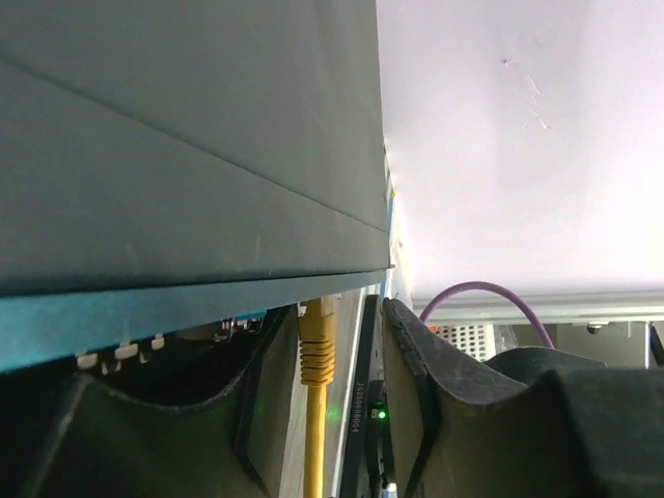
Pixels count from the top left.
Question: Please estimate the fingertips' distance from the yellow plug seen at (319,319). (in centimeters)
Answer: 1.9 cm

